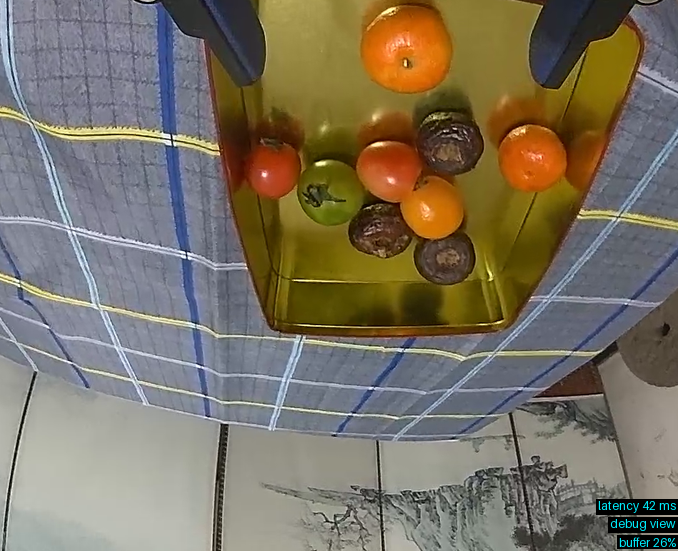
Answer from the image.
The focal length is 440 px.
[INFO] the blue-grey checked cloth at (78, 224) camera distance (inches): 12
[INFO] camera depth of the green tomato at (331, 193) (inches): 9
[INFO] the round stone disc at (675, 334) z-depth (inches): 48
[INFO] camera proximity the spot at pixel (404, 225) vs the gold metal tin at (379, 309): spot at pixel (404, 225)
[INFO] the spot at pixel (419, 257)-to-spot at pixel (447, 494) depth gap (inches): 36
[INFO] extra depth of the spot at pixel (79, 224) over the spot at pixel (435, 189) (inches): 3
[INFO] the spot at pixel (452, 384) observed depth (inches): 20
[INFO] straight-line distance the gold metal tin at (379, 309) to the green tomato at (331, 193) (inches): 5
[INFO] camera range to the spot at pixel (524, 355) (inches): 18
